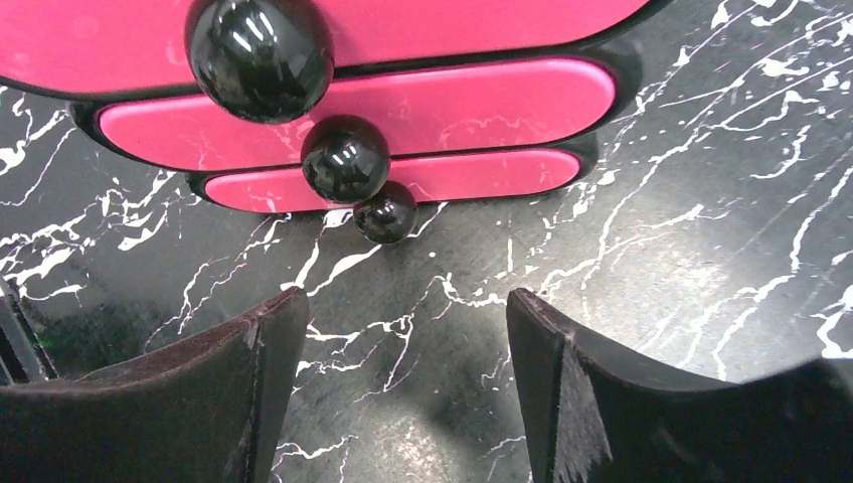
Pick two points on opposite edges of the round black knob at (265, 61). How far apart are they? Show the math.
Real size ≈ 2.8 cm
Edges: (190, 61), (332, 61)
Apparent size = 332 - 190 = 142 px
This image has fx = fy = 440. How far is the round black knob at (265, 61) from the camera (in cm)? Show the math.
Distance = focal length * real size / apparent size = 440 * 2.8 / 142 = 8.7 cm
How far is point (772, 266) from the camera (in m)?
0.211
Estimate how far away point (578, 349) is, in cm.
8.9
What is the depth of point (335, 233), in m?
0.246
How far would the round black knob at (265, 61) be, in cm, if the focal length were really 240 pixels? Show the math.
Distance = focal length * real size / apparent size = 240 * 2.8 / 142 = 4.7 cm
